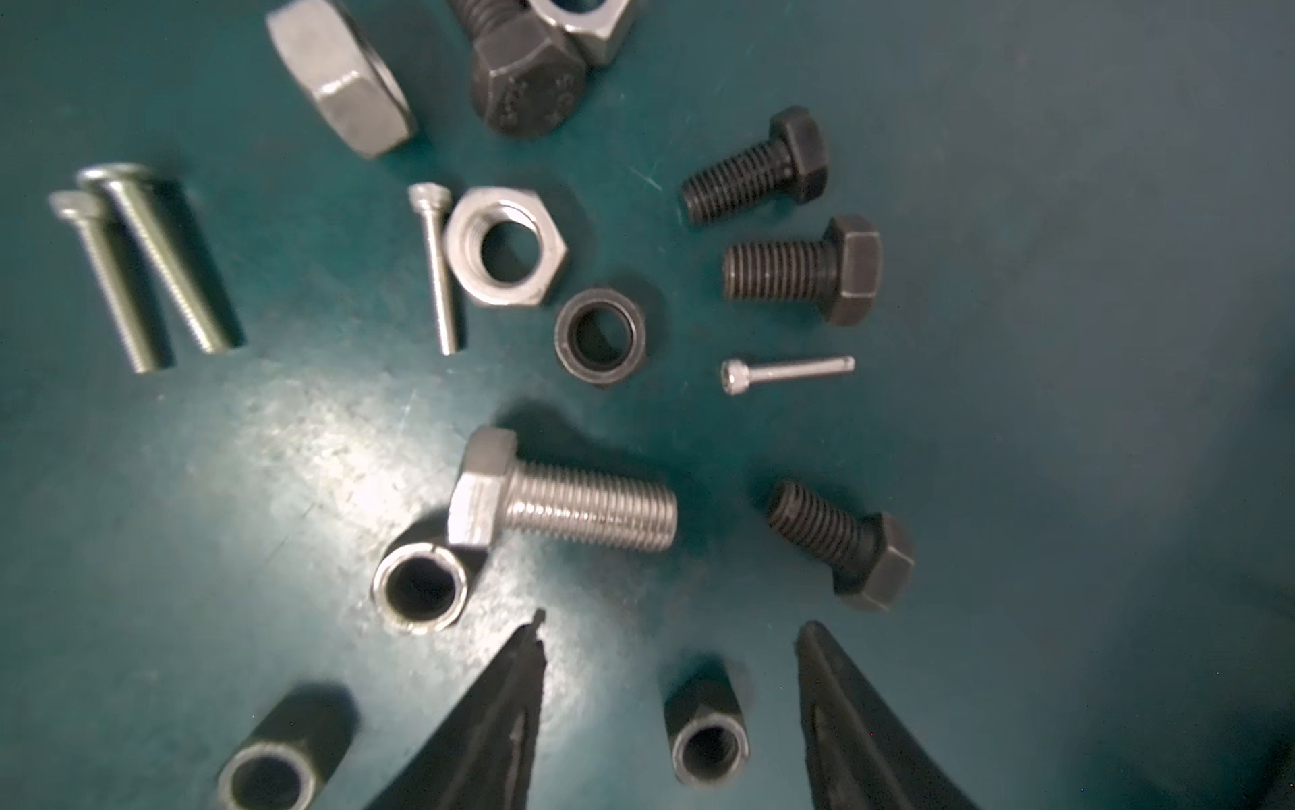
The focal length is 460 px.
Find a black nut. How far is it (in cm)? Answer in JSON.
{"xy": [707, 733], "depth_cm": 12.3}
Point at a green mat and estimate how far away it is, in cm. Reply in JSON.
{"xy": [210, 491], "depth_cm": 10.6}
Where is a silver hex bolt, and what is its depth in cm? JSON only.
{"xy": [574, 505], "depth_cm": 10.2}
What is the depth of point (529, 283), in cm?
10.1
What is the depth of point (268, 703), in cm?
11.3
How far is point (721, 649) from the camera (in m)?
0.13
